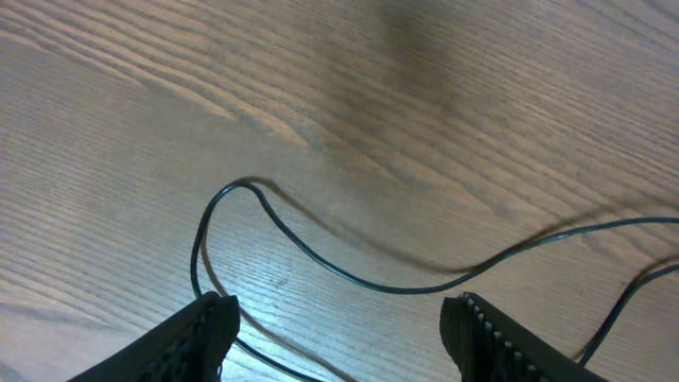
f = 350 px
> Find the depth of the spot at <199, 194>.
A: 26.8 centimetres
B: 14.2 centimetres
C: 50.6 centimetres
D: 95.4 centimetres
A
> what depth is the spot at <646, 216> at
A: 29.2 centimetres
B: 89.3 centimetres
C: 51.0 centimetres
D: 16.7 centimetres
A
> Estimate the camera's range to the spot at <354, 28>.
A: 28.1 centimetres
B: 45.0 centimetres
A
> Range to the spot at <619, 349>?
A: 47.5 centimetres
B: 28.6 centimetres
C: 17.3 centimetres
B
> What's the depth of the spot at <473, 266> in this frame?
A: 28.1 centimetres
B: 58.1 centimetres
A
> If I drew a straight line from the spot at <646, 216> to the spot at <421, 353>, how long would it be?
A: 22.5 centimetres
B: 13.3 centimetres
A
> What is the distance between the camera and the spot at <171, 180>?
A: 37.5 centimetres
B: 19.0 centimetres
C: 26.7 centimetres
C
